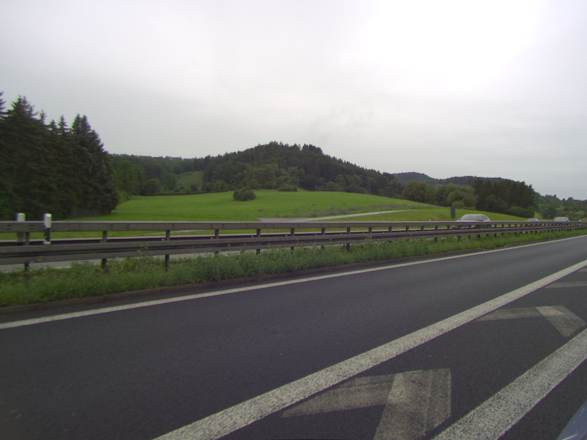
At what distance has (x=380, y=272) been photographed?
9.77 meters

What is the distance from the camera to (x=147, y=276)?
293 inches

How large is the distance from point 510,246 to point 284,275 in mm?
14353

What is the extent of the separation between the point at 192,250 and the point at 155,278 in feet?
4.93

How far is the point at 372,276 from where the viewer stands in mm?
9147

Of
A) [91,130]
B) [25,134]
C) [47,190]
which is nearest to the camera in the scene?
[25,134]

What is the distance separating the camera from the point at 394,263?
11.8 meters

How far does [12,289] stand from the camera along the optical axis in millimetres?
6262

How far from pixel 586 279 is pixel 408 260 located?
17.5ft

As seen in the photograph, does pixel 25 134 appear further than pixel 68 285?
Yes

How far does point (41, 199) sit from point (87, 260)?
51.4 m

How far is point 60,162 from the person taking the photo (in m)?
56.2

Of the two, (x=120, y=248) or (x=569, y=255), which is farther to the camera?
(x=569, y=255)

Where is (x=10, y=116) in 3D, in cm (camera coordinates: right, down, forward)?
(-3426, -1212, 4570)

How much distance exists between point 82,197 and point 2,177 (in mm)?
16060

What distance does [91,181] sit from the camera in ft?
199

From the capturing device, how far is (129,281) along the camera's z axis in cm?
729

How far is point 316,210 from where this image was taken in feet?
191

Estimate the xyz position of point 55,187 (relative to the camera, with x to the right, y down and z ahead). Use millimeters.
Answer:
(-31333, -4152, 49515)

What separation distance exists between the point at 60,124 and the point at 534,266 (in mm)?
65882

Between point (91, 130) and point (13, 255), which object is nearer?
point (13, 255)

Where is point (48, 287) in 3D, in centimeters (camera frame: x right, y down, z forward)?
(-407, 108, 628)

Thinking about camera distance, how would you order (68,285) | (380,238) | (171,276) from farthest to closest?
(380,238) → (171,276) → (68,285)
